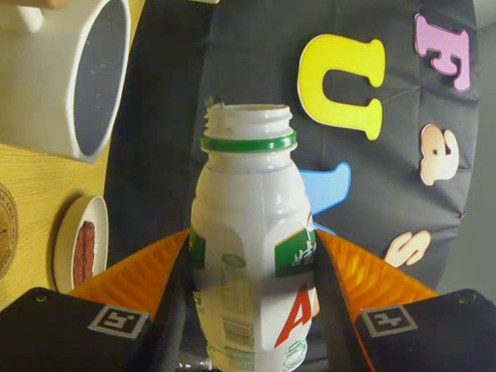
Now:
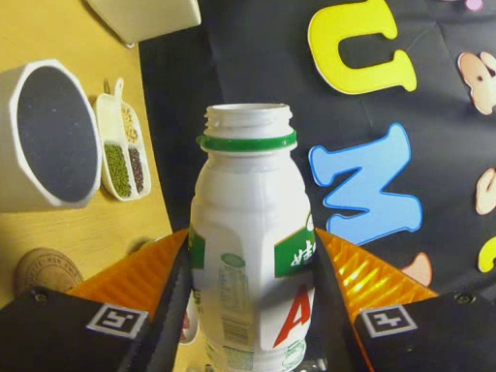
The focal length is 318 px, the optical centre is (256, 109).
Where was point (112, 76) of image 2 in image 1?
hidden
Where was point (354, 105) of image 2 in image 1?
[315, 132]
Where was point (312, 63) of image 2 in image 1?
[295, 80]
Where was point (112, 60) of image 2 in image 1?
hidden
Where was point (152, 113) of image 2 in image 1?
[130, 69]
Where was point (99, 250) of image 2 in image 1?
[39, 193]
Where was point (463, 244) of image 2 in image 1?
hidden
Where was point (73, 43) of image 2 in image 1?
out of view
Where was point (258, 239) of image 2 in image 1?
moved
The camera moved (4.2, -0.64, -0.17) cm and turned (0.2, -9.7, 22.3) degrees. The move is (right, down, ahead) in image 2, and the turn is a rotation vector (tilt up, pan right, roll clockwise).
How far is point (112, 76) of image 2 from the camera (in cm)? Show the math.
Match in image 1: hidden, so can't triangulate
Depth by eye ≈ 43.2 cm
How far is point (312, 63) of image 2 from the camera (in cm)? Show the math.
Match in image 1: (295, 80)
Lens distortion: too large to triangulate
Depth by eye ≈ 74.6 cm
